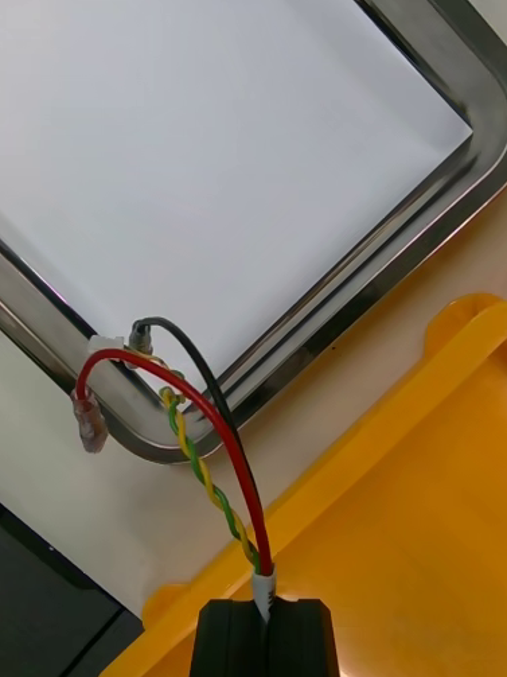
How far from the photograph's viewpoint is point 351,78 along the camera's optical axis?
25.8 cm

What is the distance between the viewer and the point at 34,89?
274 millimetres

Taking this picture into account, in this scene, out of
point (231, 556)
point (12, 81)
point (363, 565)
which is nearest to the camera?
point (231, 556)

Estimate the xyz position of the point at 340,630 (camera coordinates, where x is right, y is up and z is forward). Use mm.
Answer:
(55, -182, 322)

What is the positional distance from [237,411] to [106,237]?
115 millimetres

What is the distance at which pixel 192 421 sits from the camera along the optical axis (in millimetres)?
295

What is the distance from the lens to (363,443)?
0.750 ft

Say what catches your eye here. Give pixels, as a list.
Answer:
- black lead (188,351)

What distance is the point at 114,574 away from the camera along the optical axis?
33.6 cm

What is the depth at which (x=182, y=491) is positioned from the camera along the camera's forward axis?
31.9cm

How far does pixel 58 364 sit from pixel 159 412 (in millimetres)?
59

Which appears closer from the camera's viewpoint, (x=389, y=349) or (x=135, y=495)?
(x=389, y=349)

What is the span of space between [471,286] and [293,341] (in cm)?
9.8

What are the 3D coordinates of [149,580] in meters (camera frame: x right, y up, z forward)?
(-0.066, -0.155, 0.334)

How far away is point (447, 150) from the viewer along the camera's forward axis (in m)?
0.259

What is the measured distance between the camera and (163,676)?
1.003ft

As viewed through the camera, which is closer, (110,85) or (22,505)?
(110,85)

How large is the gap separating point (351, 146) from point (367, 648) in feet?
0.972
